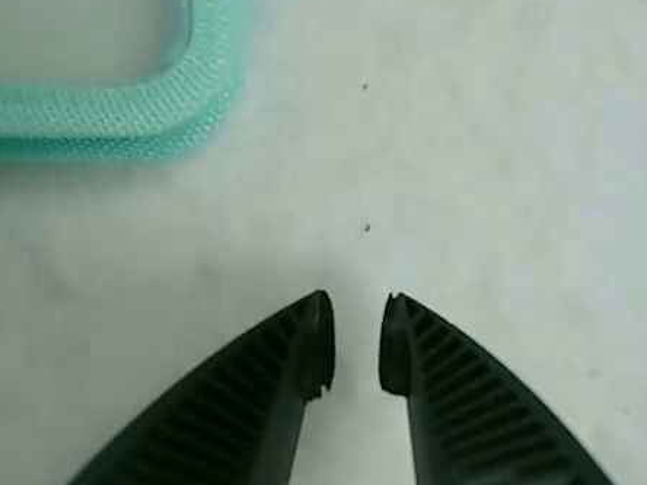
Between point 555,471 and point 526,155, the one lying at greater depth is point 526,155.
Point 526,155 lies at a distance from point 555,471 of about 0.11 m.
As the crow flies, point 15,465 to point 414,5 is 0.16 m.
In this image, the depth of point 111,423 is roughly 0.16 m.
Point 21,479 has a depth from the camera of 0.16 m.
Looking through the camera, point 375,197 is about 0.18 m away.
